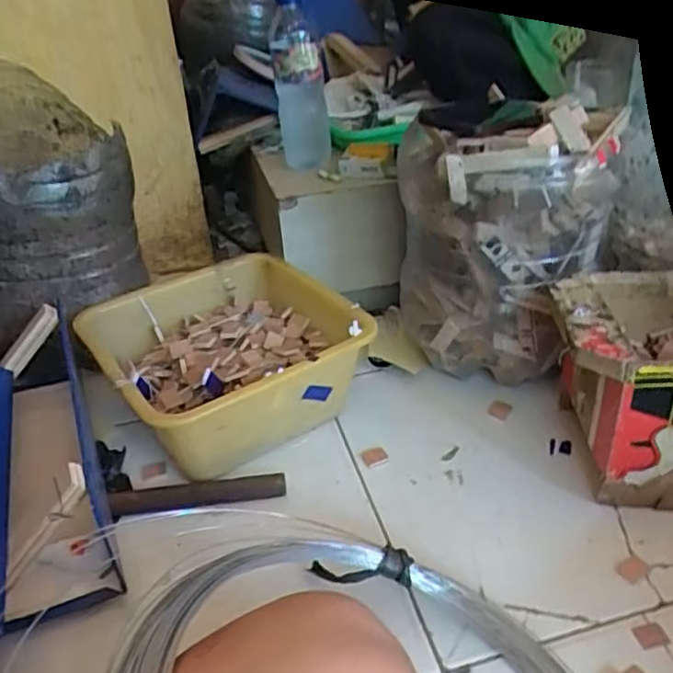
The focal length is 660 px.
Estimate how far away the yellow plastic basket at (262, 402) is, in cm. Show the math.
Edges: (138, 417), (358, 305)
True size: about 29.2 cm
Size in the image = sqrt((358 - 138)^2 + (417 - 305)^2) = 247 px
Depth = focal length * true size / size in the image = 660 * 29.2 / 247 = 78.0 cm
